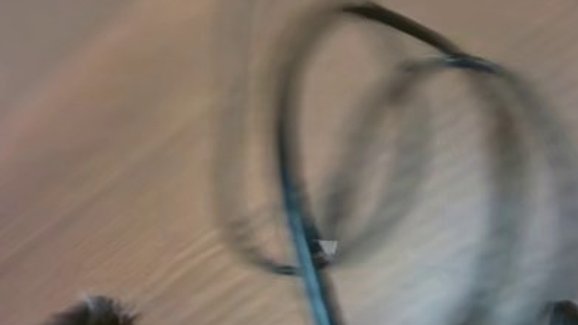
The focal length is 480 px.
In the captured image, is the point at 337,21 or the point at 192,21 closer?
the point at 337,21

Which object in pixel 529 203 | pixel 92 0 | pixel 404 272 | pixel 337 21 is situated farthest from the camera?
pixel 92 0

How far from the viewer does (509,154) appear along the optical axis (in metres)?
0.204

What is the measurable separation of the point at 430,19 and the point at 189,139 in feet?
0.573

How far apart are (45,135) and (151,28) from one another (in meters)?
0.138

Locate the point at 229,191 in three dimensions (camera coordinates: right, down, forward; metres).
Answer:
(-0.034, 0.017, 0.294)

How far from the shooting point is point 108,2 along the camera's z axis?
42.6cm

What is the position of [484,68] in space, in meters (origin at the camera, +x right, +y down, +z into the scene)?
(0.095, -0.046, 0.224)

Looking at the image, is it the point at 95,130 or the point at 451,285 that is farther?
the point at 95,130

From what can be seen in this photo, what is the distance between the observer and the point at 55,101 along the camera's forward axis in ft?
1.488

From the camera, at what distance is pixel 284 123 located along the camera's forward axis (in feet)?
0.942

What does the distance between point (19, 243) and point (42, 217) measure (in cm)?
2.9

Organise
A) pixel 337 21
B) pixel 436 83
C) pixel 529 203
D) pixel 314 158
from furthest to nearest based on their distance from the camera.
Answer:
pixel 337 21
pixel 314 158
pixel 436 83
pixel 529 203

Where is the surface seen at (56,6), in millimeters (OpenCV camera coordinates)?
(-192, -130, 416)

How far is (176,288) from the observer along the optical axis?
293mm

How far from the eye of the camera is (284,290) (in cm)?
25.0

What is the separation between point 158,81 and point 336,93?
162mm

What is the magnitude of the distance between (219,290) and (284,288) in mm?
44

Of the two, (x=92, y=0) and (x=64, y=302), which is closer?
(x=64, y=302)

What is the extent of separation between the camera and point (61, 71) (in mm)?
461

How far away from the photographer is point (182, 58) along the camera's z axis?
1.204 ft

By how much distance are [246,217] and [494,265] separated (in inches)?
5.51

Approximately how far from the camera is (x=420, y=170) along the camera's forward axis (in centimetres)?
22.7
